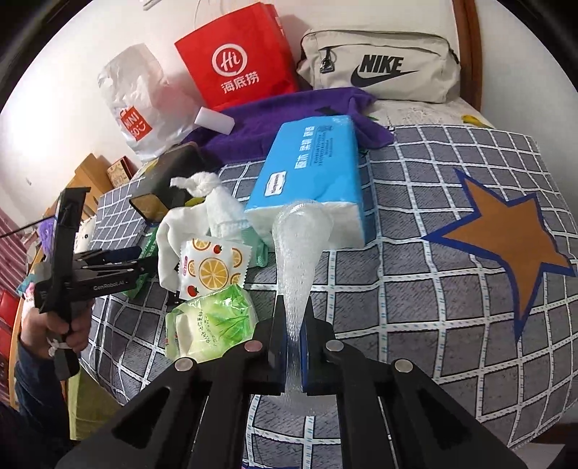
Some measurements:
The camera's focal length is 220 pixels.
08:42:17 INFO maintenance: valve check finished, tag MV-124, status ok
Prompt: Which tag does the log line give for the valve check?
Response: MV-124

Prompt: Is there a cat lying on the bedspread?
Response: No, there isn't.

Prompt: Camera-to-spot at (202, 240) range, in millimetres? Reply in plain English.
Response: The distance from the camera to the spot at (202, 240) is 177 millimeters.

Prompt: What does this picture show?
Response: A gripper reaches over a dark checked bedspread holding tissue or wipe packets, cloths and bags, while a hand holds a black device at the left.

